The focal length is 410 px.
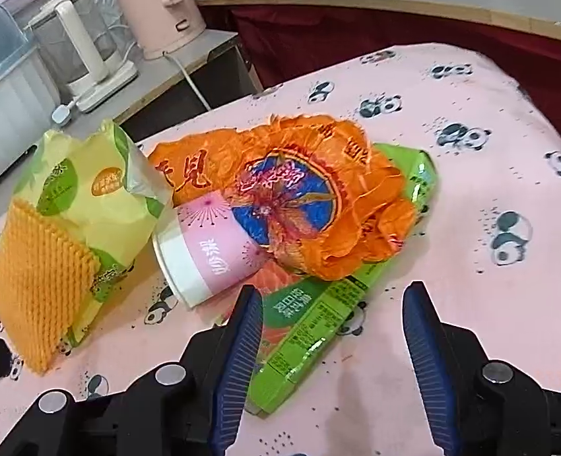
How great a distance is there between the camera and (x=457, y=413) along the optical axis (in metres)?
0.07

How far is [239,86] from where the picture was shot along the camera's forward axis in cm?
73.1

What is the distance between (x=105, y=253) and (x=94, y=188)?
0.130ft

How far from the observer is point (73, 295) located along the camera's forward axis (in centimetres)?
23.8

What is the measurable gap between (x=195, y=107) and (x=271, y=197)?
51.7 centimetres

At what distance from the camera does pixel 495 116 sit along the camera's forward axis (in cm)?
24.8

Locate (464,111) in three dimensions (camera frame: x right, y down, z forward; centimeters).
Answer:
(13.2, -8.4, 26.7)

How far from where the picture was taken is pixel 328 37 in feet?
1.96

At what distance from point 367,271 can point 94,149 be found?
168 mm

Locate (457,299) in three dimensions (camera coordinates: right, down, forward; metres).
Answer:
(0.087, 0.037, 0.189)

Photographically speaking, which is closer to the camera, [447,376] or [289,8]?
[447,376]

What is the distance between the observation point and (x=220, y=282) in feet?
0.75

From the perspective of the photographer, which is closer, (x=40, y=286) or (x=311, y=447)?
(x=311, y=447)

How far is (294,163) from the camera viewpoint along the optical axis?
0.23 metres

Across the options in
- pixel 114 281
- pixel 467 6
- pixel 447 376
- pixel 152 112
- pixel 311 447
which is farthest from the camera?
pixel 152 112

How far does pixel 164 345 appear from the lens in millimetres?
244

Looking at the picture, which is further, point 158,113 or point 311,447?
point 158,113

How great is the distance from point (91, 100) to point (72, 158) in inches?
21.63

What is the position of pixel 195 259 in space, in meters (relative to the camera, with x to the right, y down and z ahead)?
(-0.048, 0.018, 0.227)

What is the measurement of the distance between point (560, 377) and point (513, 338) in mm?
30

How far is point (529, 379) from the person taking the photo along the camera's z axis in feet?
0.23

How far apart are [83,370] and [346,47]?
1.815 feet

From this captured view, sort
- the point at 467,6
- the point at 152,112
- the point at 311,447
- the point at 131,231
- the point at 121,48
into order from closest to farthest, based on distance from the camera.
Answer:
1. the point at 311,447
2. the point at 131,231
3. the point at 467,6
4. the point at 152,112
5. the point at 121,48
